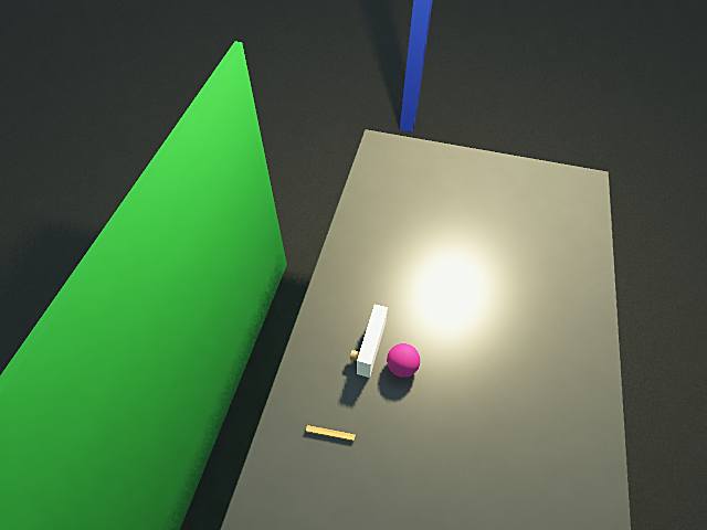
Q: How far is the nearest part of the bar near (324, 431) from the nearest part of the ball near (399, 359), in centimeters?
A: about 13.7 cm
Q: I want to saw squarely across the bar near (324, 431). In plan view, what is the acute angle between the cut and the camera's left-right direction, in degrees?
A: about 80°
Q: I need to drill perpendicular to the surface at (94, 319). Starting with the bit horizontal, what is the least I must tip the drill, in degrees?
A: about 0°
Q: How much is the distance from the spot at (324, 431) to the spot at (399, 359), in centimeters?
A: about 19.6 cm
